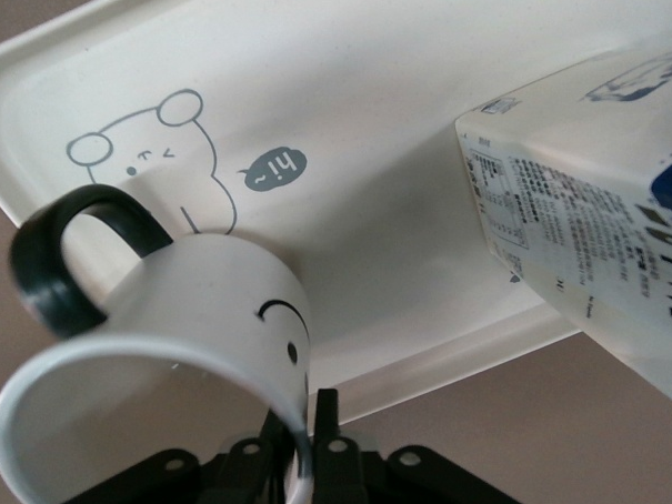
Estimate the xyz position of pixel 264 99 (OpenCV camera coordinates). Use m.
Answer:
(-0.029, -0.062, 0.175)

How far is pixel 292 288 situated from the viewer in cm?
18.6

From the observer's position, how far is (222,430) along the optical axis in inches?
7.64

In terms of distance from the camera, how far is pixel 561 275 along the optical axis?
154 millimetres

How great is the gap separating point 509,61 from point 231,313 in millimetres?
151

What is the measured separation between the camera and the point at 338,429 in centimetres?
13.1

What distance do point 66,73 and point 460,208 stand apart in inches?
6.87

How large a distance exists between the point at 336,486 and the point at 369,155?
0.135 metres

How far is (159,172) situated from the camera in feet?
0.597

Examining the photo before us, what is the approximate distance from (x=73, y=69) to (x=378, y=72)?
0.118m

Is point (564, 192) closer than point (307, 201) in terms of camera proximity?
Yes

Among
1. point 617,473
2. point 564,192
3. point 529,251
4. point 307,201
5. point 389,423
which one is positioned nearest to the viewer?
point 564,192

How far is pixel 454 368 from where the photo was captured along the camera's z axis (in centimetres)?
23.5

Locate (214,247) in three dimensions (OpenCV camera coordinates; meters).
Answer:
(-0.050, -0.002, 0.177)

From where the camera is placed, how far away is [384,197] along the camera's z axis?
19.9 centimetres

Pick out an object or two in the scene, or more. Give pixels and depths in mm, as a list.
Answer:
- tray [398, 147]: 190 mm
- milk carton [599, 214]: 117 mm

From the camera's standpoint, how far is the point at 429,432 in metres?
0.267

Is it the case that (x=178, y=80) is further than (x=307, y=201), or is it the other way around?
(x=307, y=201)
